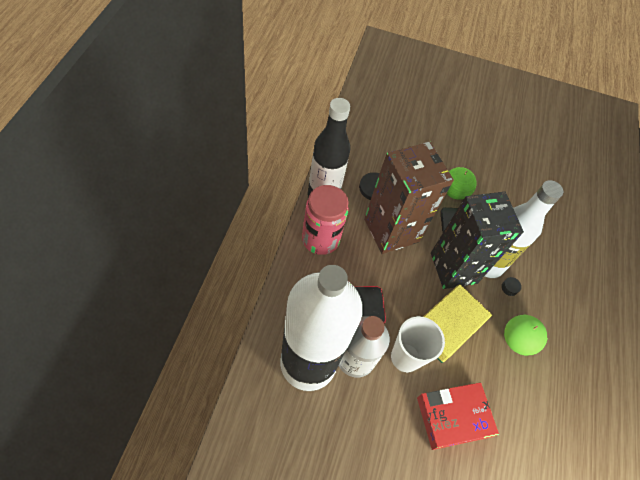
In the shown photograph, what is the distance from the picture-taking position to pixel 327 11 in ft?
8.202

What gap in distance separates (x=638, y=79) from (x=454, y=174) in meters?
2.134

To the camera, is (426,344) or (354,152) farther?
(354,152)

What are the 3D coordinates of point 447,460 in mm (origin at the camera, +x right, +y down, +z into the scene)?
(186, 323, 742)

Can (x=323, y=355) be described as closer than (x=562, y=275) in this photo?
Yes

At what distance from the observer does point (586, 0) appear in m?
2.767

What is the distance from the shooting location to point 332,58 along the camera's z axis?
7.676 feet

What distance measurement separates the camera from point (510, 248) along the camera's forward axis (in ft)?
2.655

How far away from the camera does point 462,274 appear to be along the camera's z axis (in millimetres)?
834

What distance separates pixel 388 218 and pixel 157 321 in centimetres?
82.9

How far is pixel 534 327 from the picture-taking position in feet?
2.596

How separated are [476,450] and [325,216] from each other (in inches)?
16.35

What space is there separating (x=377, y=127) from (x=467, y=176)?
0.222 metres

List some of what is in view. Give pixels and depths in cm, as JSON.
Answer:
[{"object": "bottle", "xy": [365, 347], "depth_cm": 69.3}, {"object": "cup", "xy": [417, 343], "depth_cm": 80.3}]

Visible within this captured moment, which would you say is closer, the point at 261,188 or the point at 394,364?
the point at 394,364

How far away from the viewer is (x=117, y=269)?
1.038 m

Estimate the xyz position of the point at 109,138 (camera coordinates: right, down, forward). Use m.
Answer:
(-0.353, -0.170, 0.851)

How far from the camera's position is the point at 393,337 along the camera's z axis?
2.713ft
